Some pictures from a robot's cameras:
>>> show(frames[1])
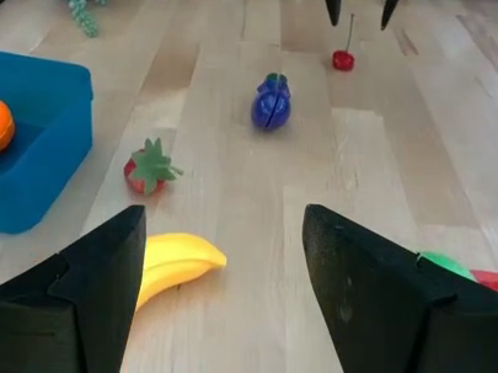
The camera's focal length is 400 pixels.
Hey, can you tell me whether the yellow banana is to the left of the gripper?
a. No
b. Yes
b
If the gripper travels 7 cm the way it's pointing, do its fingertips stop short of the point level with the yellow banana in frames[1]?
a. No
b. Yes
b
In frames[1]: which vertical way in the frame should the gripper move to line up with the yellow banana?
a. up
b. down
b
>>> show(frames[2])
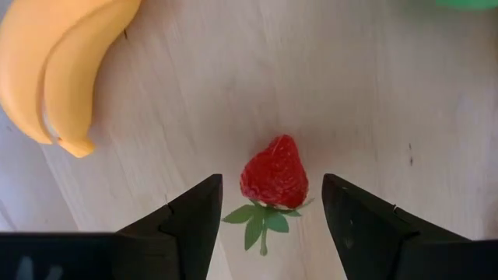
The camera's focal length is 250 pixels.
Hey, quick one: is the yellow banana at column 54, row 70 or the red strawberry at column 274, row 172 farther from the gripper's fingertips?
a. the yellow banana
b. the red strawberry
a
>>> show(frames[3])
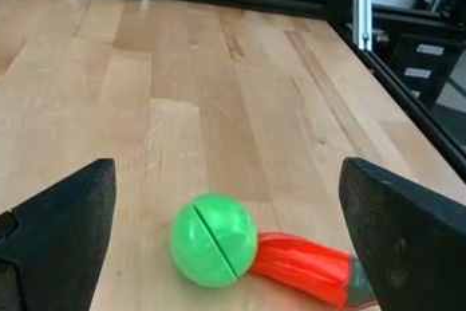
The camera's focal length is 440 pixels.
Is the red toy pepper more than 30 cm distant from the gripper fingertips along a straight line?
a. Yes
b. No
b
